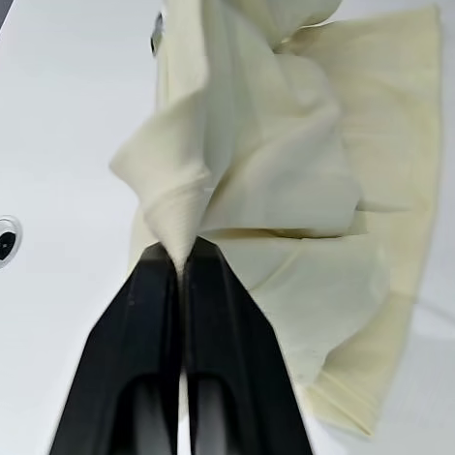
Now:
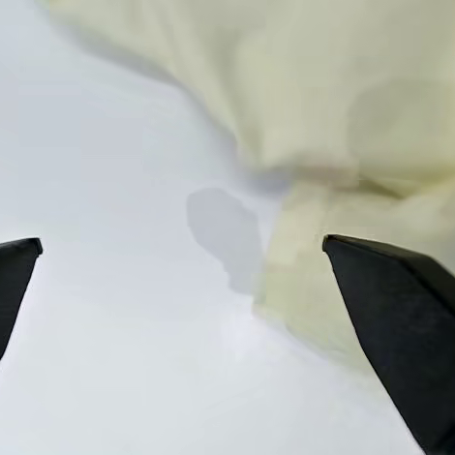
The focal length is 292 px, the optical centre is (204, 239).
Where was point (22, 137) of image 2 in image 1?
[64, 354]
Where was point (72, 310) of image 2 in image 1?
out of view
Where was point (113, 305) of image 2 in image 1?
out of view
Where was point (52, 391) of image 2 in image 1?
out of view
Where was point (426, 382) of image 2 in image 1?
on the gripper
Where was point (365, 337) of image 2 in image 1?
on the gripper
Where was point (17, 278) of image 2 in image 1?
on the gripper
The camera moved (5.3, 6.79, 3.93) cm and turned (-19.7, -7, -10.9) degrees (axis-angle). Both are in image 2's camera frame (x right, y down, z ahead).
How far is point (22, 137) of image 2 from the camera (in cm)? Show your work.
In image 1: (64, 354)
Lens distortion: small
With the camera's turn undone = (64, 354) rotated by (19.7, 7, 10.9) degrees = (104, 224)
Disparity in y = 224 - 137 = 87 px
Pixels from centre = 224 - 239 = -15 px
Depth = (focal length · move down - pixels from centre · move ahead) / disparity = (292 · 6.79 - (-15) · 3.93) / 87 = (1982.68 - (-58.95)) / 87 = 2041.63 / 87 = 23.5 cm
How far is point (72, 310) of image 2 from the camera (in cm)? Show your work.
In image 1: out of view, so can't triangulate
Depth ≈ 20.7 cm
